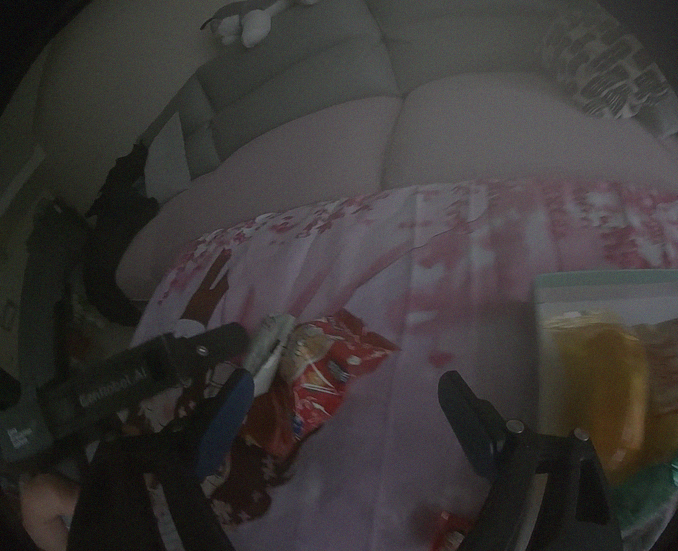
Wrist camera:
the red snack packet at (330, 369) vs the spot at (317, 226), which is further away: Probably the spot at (317, 226).
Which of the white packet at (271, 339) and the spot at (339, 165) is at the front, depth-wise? The white packet at (271, 339) is closer to the camera.
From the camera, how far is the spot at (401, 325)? 17.8 centimeters from the camera.
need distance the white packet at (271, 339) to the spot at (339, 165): 35.2 centimeters or so.
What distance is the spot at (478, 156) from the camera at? It's 25.3 centimeters away.
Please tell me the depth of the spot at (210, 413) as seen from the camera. It's 7.5 centimeters away.
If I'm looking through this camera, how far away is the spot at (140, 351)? Roughly 7.5 centimeters.
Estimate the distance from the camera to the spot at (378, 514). Approximately 11.5 centimeters.
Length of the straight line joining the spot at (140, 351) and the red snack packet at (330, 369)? I get 9.9 centimeters.
